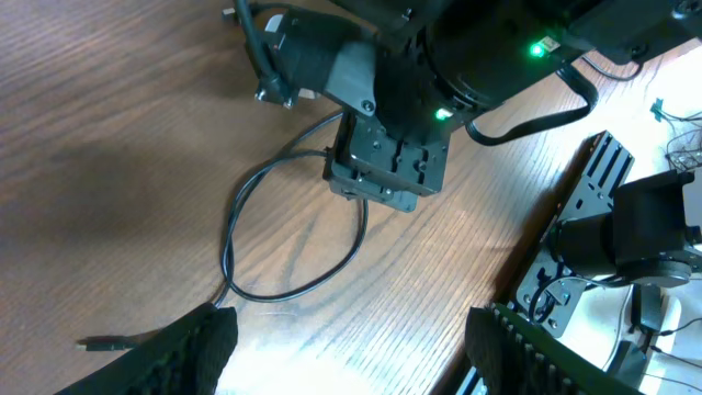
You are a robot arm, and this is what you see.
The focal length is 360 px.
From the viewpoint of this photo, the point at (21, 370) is 25.2 cm away.
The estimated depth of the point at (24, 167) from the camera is 28.5 cm.
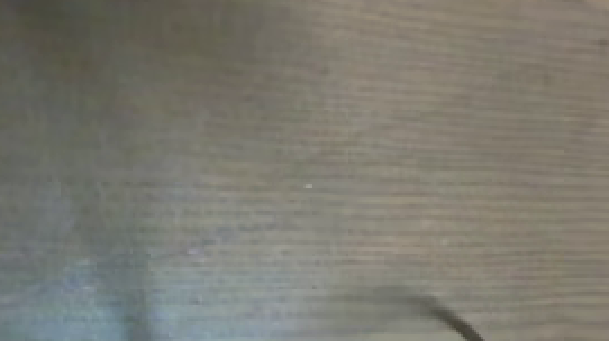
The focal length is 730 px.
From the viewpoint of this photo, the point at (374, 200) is 26.9 cm away.
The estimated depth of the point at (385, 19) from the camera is 27.6 cm.
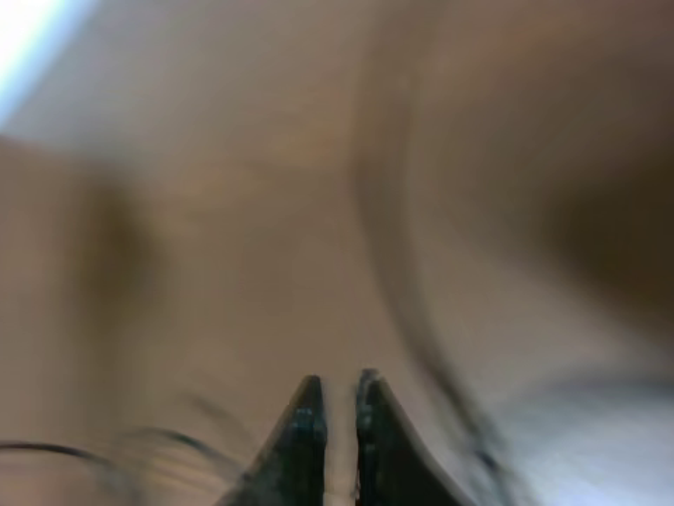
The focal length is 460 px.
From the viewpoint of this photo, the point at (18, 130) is 71.4 cm away.
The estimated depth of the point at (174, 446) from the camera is 31.7 cm.
